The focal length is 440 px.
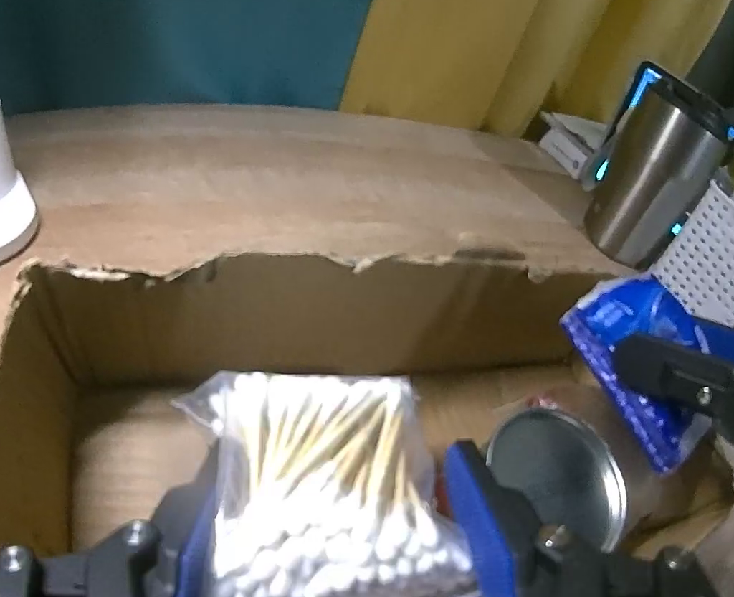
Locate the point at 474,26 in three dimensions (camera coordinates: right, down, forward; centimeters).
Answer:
(10.4, -26.1, 35.2)

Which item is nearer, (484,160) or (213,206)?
(213,206)

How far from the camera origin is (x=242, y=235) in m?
0.248

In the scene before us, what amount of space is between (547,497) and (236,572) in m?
0.088

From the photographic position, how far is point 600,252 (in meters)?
0.354

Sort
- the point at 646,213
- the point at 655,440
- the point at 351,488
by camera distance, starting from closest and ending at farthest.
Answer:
1. the point at 351,488
2. the point at 655,440
3. the point at 646,213

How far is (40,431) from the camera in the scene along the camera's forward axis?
0.106 m

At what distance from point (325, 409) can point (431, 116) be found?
408 mm

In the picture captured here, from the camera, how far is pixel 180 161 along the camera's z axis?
288mm

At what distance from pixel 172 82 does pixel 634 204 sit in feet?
1.354

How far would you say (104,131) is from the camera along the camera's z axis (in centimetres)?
29.7

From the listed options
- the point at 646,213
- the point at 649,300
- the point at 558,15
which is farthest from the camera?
the point at 558,15

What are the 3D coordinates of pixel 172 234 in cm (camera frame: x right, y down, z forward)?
(-11.1, -3.8, 23.4)

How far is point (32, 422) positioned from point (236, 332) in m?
0.077

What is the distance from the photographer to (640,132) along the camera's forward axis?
287 mm

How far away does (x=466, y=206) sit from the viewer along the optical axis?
337 mm

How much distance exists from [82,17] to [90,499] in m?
0.362

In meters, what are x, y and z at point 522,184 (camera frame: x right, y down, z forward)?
(0.152, -0.112, 0.400)

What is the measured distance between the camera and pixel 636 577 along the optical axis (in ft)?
0.207

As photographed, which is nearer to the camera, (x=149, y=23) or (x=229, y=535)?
(x=229, y=535)

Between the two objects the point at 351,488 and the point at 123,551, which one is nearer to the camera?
the point at 123,551

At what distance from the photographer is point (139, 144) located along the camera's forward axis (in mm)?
294

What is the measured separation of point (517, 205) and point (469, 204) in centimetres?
5.6
